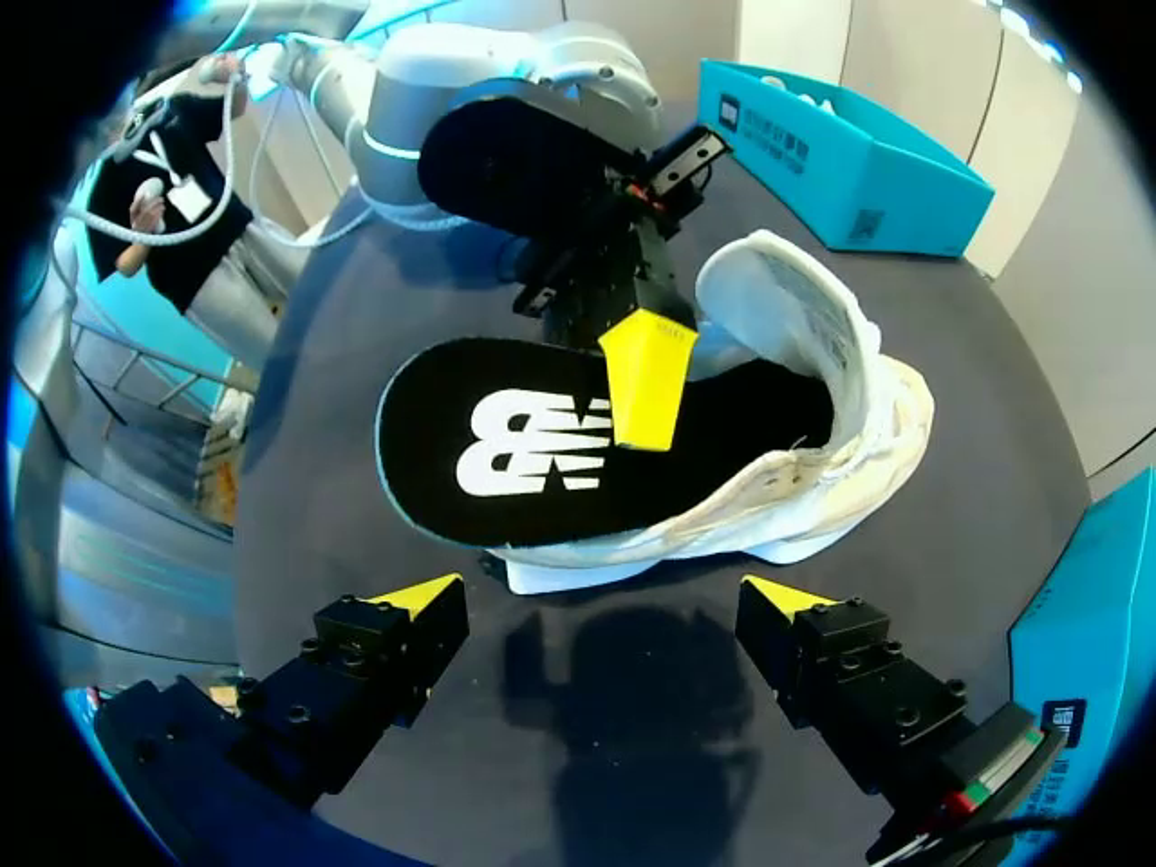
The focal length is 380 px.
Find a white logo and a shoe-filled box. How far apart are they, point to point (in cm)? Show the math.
White logo: at (551, 428), depth: about 10.5 cm
Shoe-filled box: at (869, 181), depth: about 22.4 cm
Gap in the image plane: about 35.7 cm
Depth gap = 22.4 - 10.5 = 11.9 cm
Total distance = sqrt(gap in the image plane^2 + depth gap^2) = sqrt(35.7^2 + 11.9^2) = 37.6 cm
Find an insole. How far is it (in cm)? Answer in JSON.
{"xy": [495, 434], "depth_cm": 9.5}
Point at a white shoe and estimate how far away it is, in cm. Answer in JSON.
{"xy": [772, 504], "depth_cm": 12.4}
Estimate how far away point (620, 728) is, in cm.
16.7
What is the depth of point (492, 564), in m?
0.21
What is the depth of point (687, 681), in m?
0.18
